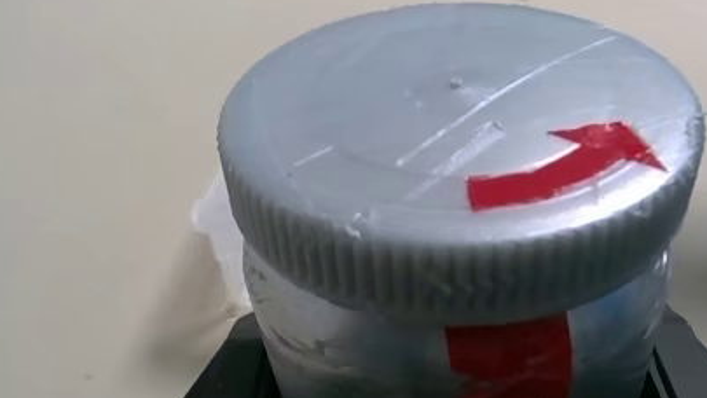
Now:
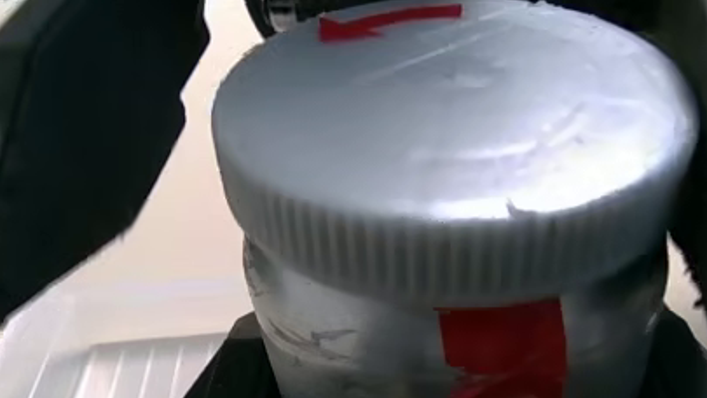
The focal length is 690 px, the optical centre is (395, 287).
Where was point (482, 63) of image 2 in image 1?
moved
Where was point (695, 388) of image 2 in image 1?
on the gripper
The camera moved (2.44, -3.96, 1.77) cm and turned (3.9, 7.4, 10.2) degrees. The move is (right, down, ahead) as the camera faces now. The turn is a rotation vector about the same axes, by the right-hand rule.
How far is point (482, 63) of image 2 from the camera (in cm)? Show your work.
Same point in image 1: it moved, so can't triangulate
Depth by eye: about 8.9 cm
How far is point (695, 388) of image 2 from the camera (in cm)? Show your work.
Same point in image 1: it moves with the camera, so can't triangulate
Depth by eye: about 9.7 cm
